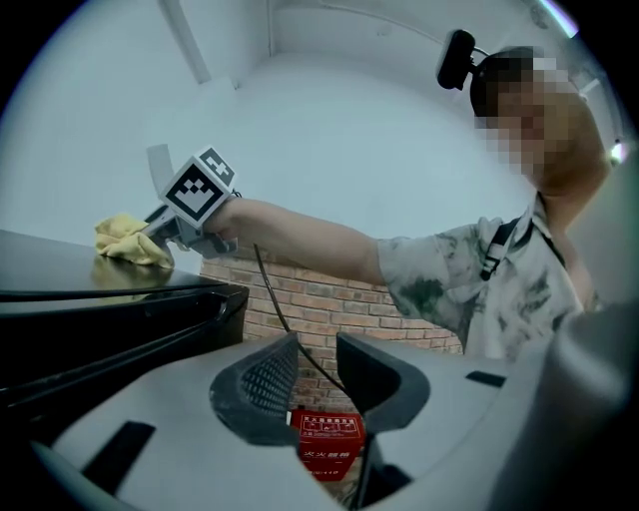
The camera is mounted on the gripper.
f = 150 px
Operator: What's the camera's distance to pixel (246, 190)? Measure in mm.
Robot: 551 mm
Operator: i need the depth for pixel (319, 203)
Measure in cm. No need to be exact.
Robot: 58 cm
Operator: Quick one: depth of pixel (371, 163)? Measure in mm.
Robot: 616 mm
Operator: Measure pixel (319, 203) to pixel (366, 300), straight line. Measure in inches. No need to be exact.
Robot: 20 in
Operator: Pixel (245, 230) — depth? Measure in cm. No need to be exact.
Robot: 22 cm
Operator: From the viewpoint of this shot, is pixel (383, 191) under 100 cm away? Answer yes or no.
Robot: yes
